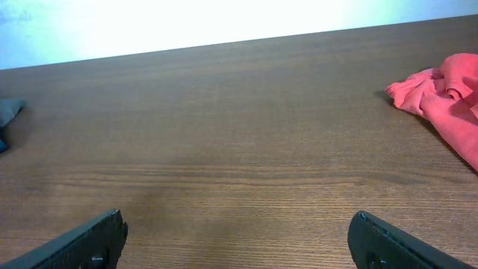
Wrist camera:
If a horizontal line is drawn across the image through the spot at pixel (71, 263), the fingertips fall above it.
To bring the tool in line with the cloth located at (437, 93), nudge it right.
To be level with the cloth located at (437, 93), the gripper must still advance 24.0 cm.
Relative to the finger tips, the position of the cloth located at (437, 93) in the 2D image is higher.
